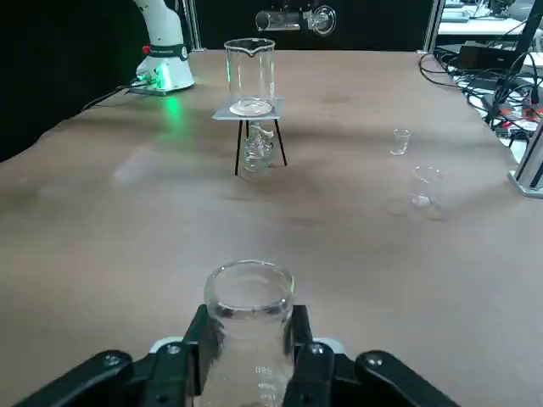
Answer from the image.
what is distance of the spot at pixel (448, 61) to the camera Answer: 1350 millimeters
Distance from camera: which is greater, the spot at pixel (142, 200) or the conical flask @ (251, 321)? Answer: The spot at pixel (142, 200)
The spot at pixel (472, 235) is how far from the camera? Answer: 525 millimeters
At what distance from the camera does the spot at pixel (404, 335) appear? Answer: 388 millimeters
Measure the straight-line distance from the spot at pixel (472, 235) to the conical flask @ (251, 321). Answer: 512 millimeters
